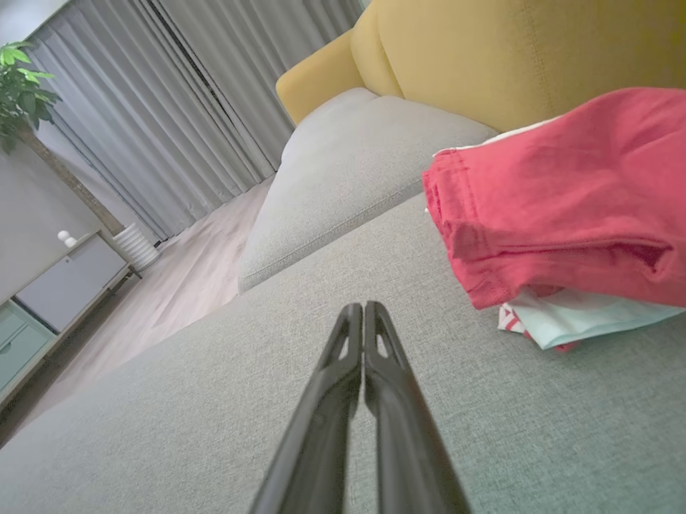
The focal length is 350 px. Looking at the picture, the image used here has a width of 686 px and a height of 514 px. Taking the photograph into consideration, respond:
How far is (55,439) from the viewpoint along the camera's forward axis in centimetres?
39.3

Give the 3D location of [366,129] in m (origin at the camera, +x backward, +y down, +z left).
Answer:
(-0.933, -0.327, -0.061)

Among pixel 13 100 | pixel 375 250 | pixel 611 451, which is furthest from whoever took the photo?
pixel 13 100

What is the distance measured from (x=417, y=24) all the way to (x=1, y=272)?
9.369 feet

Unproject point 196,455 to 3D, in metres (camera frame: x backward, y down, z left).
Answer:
(-0.235, 0.136, 0.101)

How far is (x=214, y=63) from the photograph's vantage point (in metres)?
3.278

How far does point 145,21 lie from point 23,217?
6.201 ft

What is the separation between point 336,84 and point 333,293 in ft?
8.438

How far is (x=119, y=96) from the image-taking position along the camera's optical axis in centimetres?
334.9

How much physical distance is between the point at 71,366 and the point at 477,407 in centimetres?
254.0

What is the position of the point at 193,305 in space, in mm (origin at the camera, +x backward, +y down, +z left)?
(-1726, 239, 725)

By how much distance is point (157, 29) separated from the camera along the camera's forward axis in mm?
3145

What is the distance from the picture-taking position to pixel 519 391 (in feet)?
0.522

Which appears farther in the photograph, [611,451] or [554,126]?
[554,126]

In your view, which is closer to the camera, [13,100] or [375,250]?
[375,250]

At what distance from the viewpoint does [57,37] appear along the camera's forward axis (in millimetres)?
3122

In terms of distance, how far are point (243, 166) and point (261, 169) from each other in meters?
0.182

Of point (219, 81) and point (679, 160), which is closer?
point (679, 160)

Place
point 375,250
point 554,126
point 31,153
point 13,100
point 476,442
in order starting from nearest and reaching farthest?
point 476,442 → point 554,126 → point 375,250 → point 13,100 → point 31,153

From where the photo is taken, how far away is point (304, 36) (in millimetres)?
3211

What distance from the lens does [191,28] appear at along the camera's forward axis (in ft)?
10.367

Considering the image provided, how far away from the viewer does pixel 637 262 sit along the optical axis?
0.138 metres

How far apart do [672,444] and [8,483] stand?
588 mm
